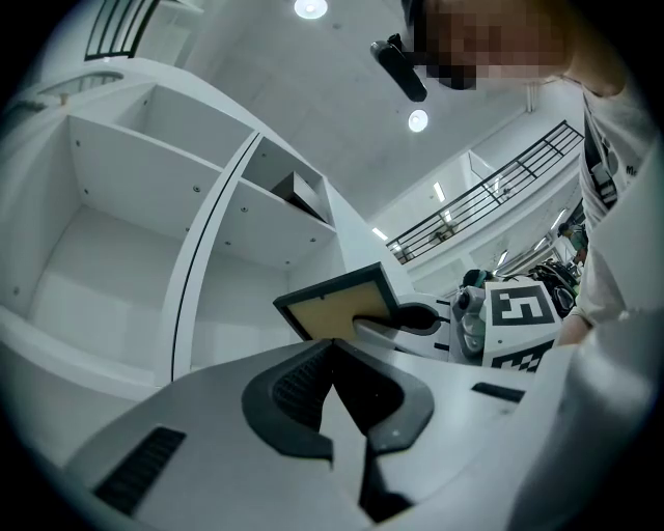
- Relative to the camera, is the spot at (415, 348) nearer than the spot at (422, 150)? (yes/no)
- Yes.
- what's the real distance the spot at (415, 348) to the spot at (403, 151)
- Roughly 13 ft.
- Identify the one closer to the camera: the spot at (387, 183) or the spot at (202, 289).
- The spot at (202, 289).
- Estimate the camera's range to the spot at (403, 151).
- Roughly 9 ft.
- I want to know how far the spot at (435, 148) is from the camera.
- Roughly 8 ft.
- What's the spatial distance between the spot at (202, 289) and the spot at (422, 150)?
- Roughly 13 ft.
